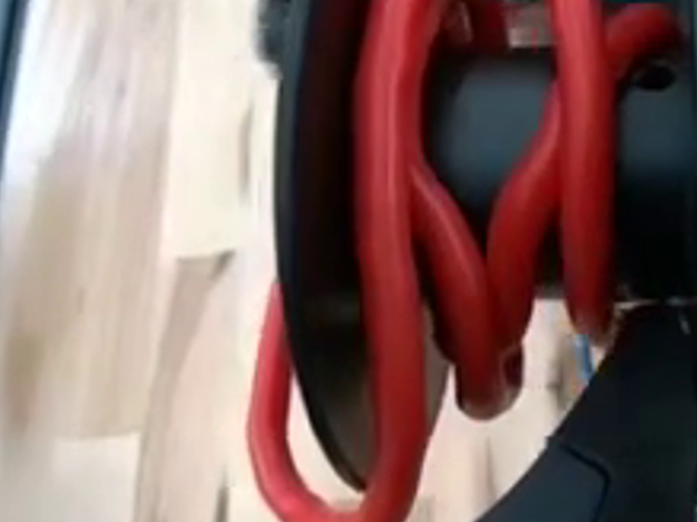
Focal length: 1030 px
1. What depth would a depth sensor at the camera report for pixel (529,396) in cm?
Its depth is about 36.7 cm.
2. Estimate the distance between the camera and pixel (36,332). [cm]
It's 49.6 cm away.
3. For this image, determine the depth of pixel (58,20). [cm]
54.5 cm, roughly.
